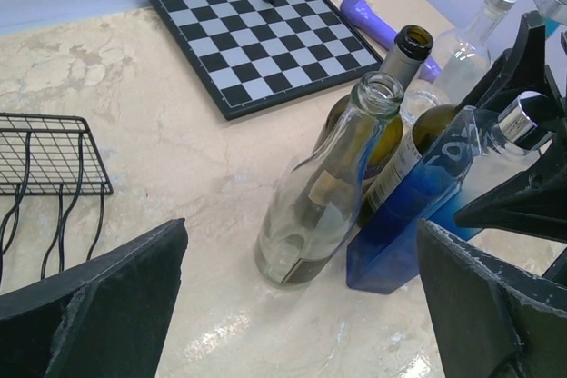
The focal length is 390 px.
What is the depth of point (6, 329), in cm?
6.2
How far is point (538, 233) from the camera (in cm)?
26.2
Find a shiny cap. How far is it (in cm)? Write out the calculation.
Location: (531, 107)
Opposite edges: (509, 141), (550, 101)
Size in the image = sqrt((550 - 509)**2 + (141 - 101)**2) = 57 px
Real size ~ 3.7 cm
Depth = focal length * real size / size in the image = 390 * 3.7 / 57 = 25.3 cm
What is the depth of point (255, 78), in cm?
59.4
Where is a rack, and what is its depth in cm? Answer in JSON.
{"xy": [1, 150], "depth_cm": 45.2}
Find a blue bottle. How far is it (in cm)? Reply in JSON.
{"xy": [487, 144], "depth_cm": 25.7}
